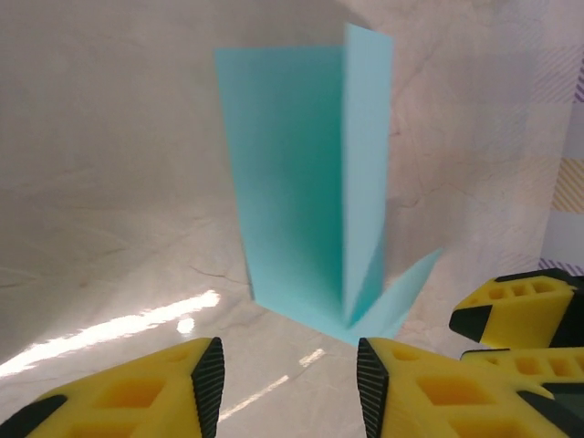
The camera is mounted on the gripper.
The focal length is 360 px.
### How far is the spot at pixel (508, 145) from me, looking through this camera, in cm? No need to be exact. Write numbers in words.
Thirty-five centimetres

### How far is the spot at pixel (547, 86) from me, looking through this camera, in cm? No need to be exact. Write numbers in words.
Forty centimetres

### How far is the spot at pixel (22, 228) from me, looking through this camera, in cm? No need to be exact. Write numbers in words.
Nine centimetres

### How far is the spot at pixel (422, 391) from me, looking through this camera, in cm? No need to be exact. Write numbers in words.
Seven centimetres

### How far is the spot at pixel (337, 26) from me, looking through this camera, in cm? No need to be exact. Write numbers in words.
Fifteen centimetres

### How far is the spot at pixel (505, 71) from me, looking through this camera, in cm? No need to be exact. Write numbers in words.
Thirty centimetres

